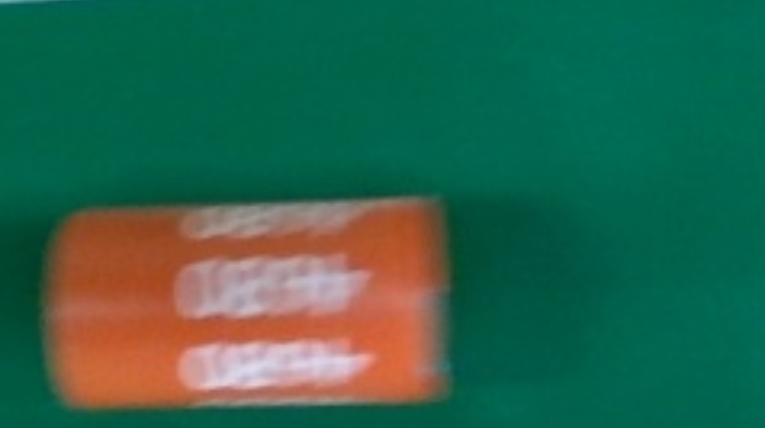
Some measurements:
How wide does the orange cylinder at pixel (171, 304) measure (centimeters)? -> 4.1 cm.
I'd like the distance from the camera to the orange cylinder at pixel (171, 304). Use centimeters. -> 25.6 cm.
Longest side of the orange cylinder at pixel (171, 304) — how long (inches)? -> 3.3 in.
